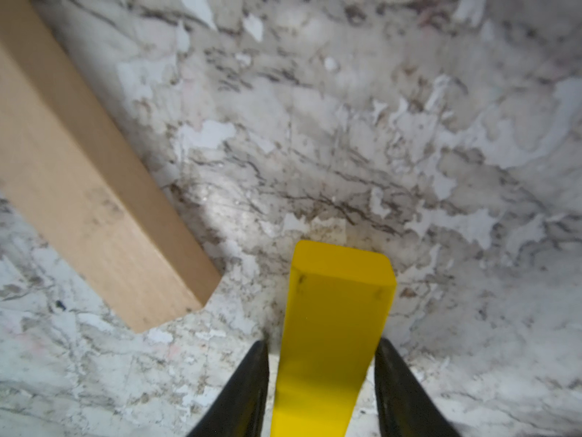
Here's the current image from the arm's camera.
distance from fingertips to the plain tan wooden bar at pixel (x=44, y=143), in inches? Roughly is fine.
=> 4 in
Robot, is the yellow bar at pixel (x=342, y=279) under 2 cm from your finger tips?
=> no
